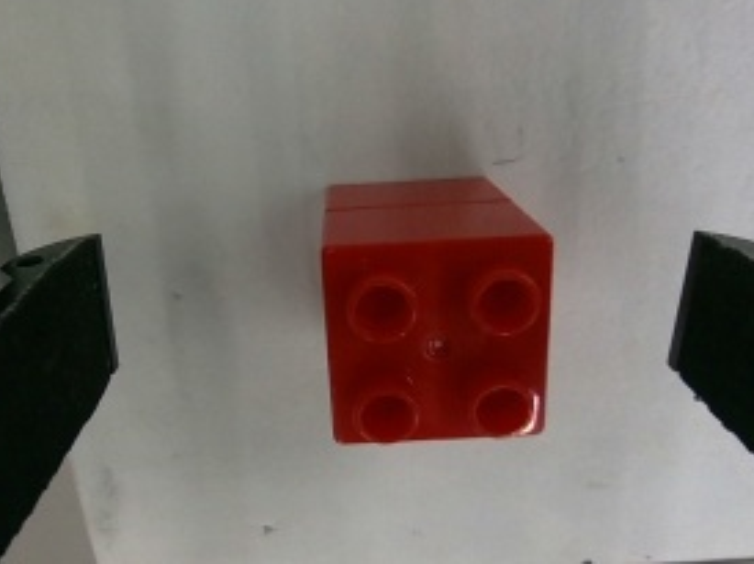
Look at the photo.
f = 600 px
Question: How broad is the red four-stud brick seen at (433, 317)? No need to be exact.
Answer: Approximately 3 centimeters.

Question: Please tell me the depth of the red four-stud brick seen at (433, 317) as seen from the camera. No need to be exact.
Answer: Approximately 8 centimeters.

